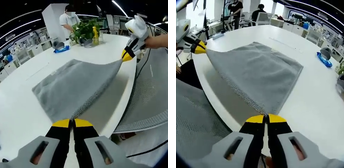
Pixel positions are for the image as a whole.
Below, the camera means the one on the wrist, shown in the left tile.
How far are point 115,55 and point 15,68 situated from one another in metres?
2.750

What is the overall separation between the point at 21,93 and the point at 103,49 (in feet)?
2.351

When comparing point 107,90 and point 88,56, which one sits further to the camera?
point 88,56

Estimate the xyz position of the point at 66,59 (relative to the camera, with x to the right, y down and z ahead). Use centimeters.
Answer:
(-12.7, -18.3, 52.5)

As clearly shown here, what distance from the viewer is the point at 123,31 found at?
4.683 meters

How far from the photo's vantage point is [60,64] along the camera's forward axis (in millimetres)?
477

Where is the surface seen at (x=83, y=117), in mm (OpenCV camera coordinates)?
(-1, 101, 208)

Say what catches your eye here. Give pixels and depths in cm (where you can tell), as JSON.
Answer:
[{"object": "white shirt", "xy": [68, 21]}, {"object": "leafy plant", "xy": [86, 30], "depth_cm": 62.6}, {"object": "chair", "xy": [156, 94]}, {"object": "grey towel", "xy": [74, 87], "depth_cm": 28.6}, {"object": "white counter", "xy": [18, 105], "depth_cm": 25.3}, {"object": "yellow bottle", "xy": [95, 35], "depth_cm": 64.9}]

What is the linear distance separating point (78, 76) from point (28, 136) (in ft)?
1.084

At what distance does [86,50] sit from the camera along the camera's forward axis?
0.622 metres

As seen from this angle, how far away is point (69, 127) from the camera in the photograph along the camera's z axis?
8.1cm

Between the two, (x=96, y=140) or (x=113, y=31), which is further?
(x=113, y=31)

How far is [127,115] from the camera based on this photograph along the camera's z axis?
18.7 centimetres

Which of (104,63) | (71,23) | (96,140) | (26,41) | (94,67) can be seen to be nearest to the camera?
(96,140)

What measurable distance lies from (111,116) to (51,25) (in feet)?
13.215

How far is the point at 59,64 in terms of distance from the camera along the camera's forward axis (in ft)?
1.590

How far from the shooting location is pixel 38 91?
30.8 centimetres

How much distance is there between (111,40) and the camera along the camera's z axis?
0.879 m
